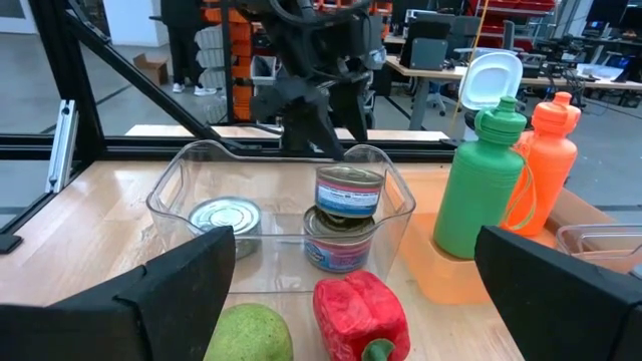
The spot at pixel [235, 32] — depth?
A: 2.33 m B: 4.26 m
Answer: A: 2.33 m
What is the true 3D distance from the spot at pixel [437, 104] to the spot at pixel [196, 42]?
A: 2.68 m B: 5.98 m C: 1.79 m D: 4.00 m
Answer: A: 2.68 m
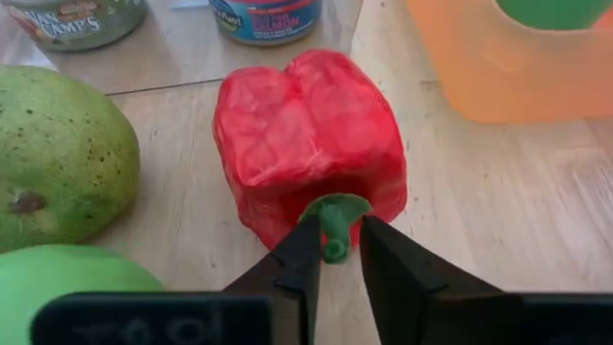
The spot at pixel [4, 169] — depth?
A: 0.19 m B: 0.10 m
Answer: B: 0.10 m
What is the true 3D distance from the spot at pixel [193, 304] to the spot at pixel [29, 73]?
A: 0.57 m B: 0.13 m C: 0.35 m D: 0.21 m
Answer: B: 0.13 m
